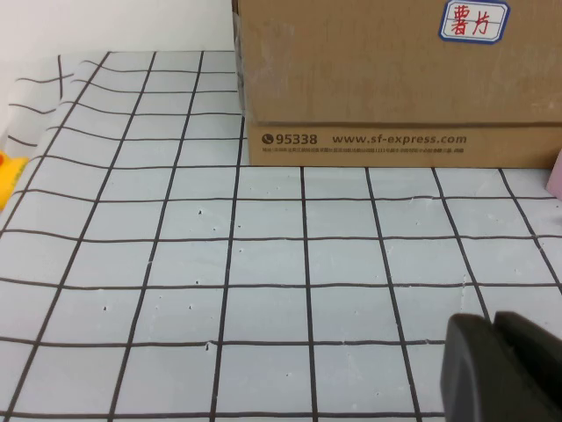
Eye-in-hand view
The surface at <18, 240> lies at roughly 34.2 cm from the camera.
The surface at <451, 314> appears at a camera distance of 29.3 cm.
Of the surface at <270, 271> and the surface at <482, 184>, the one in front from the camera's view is the surface at <270, 271>.
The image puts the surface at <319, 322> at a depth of 29.0 cm.
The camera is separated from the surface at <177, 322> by 29.2 cm.
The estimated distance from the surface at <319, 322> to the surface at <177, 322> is 7.8 cm.
